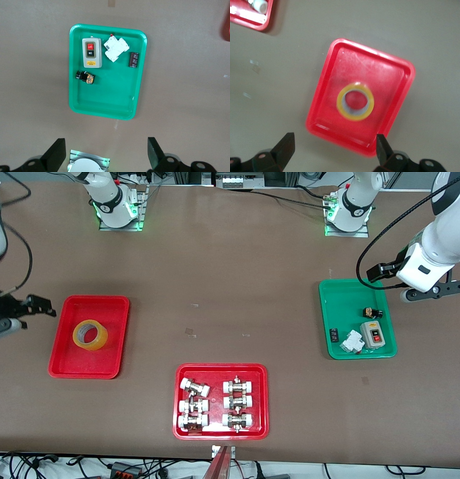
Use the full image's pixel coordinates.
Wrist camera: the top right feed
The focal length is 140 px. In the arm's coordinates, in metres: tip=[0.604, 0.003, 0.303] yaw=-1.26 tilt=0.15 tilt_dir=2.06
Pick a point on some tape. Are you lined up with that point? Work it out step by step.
Tape: at (342, 105)
Going straight down, the gripper lands at: (354, 91)
Offset right in the image ≈ -0.042 m
Offset up in the image ≈ -0.044 m
Image right, in the arm's axes = (cos(yaw), sin(yaw)) = (cos(-1.26), sin(-1.26)) = (0.306, -0.952)
Image up, in the arm's axes = (-sin(yaw), cos(yaw)) = (0.952, 0.306)
Move = offset right · image right + offset up · image up = -0.042 · (0.306, -0.952) + (-0.044) · (0.952, 0.306) = (-0.055, 0.027) m
Target = tip + move = (0.604, 0.003) + (-0.055, 0.027) = (0.549, 0.030) m
Distance to move = √((-0.055)² + 0.027²) = 0.061 m
Lined up (within 0.02 m)? 0.061 ≥ 0.02, so no
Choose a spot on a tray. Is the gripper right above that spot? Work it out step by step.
Tray: at (338, 68)
Going straight down, the gripper lands at: (354, 91)
Offset right in the image ≈ -0.055 m
Offset up in the image ≈ 0.077 m
Image right, in the arm's axes = (cos(yaw), sin(yaw)) = (cos(-1.26), sin(-1.26)) = (0.306, -0.952)
Image up, in the arm's axes = (-sin(yaw), cos(yaw)) = (0.952, 0.306)
Move = offset right · image right + offset up · image up = -0.055 · (0.306, -0.952) + 0.077 · (0.952, 0.306) = (0.056, 0.076) m
Target = tip + move = (0.604, 0.003) + (0.056, 0.076) = (0.660, 0.079) m
Distance to move = √(0.056² + 0.076²) = 0.094 m
Lined up (within 0.02 m)? 0.094 ≥ 0.02, so no
